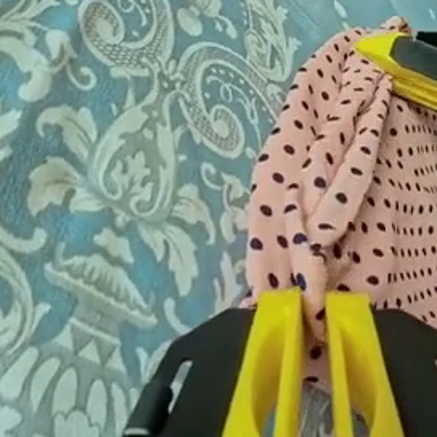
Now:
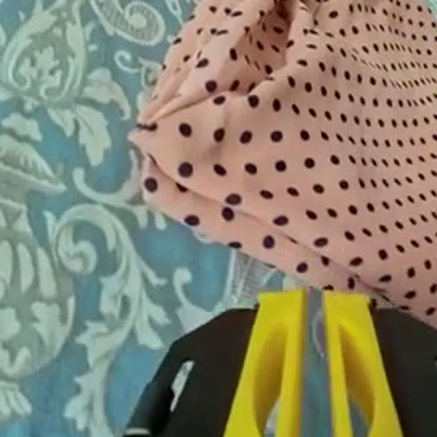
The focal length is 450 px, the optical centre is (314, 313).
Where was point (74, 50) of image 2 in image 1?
[165, 158]
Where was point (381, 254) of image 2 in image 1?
hidden
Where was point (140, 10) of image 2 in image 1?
[223, 115]
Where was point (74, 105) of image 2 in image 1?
[164, 224]
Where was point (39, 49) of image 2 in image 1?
[131, 152]
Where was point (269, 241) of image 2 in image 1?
hidden
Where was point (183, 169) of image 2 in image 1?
hidden
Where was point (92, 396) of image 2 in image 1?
out of view
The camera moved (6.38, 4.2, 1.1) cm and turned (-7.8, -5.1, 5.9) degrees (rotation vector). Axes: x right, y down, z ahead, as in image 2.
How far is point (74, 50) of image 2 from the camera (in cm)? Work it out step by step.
In image 1: (165, 158)
Lens distortion: too large to triangulate
Depth by eye ≈ 20.1 cm
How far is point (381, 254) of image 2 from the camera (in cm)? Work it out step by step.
In image 1: hidden, so can't triangulate
Depth by eye ≈ 28.3 cm
